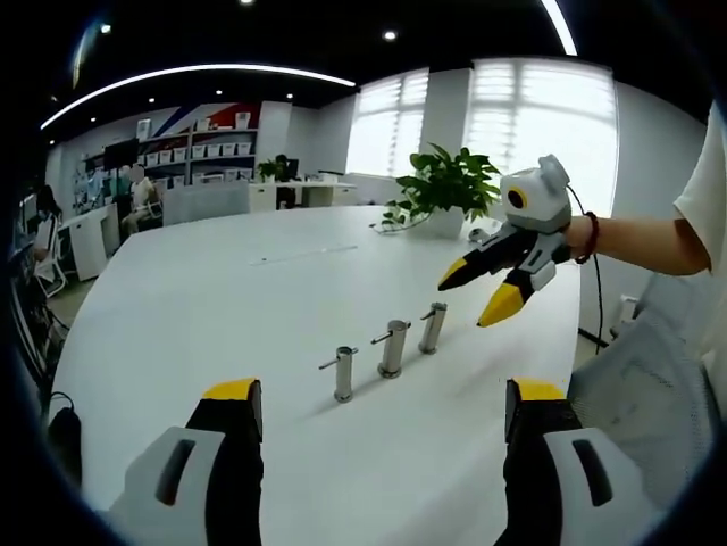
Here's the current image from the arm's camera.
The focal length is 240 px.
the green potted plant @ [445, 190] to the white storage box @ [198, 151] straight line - 5201 millimetres
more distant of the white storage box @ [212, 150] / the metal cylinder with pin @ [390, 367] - the white storage box
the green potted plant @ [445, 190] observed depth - 799 millimetres
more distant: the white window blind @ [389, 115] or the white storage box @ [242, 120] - the white storage box
